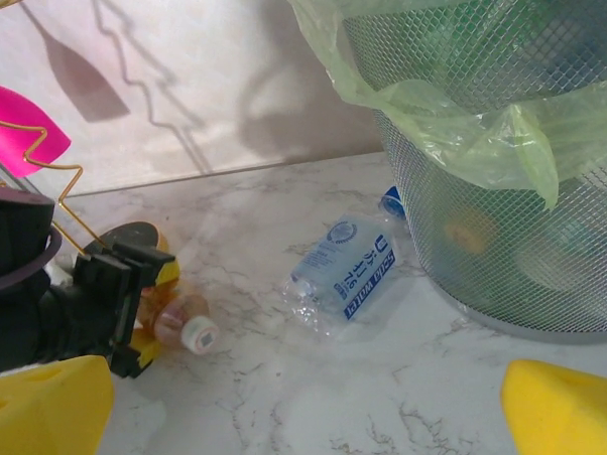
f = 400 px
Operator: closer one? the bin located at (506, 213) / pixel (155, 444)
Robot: bin located at (506, 213)
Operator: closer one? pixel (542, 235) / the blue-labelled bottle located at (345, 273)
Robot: pixel (542, 235)
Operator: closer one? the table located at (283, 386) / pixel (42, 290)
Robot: pixel (42, 290)
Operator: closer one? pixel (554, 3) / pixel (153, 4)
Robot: pixel (554, 3)
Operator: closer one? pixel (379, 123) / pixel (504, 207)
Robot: pixel (504, 207)
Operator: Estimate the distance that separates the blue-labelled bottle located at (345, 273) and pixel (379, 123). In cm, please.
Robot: 13.2
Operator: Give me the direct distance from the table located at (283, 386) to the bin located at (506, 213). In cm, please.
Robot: 22.3
